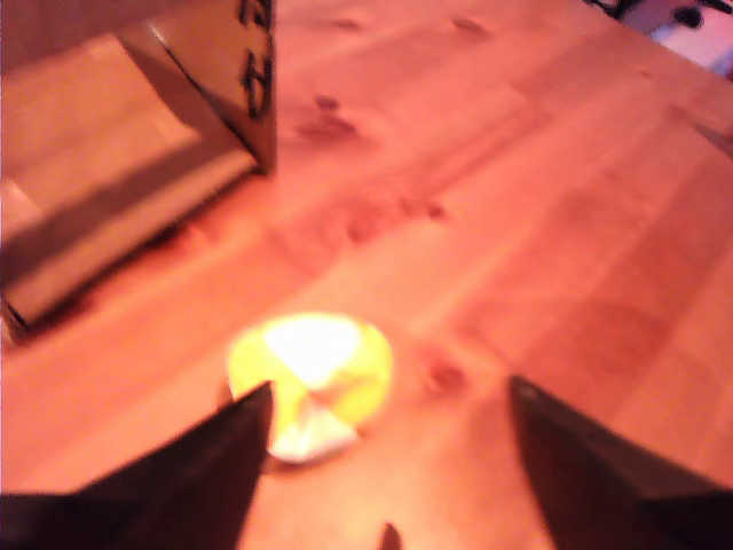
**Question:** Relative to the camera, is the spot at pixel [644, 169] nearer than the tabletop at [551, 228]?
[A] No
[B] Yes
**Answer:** [A] No

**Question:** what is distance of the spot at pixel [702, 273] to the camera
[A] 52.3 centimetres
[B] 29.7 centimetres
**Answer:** [B] 29.7 centimetres

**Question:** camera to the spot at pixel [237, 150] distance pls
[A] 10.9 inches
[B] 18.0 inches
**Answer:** [A] 10.9 inches

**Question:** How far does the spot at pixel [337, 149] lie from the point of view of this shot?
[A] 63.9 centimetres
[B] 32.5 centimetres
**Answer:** [B] 32.5 centimetres

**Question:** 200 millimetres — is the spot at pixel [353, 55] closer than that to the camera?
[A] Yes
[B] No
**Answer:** [B] No

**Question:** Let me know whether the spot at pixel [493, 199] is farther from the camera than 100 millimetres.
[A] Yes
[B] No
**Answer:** [A] Yes

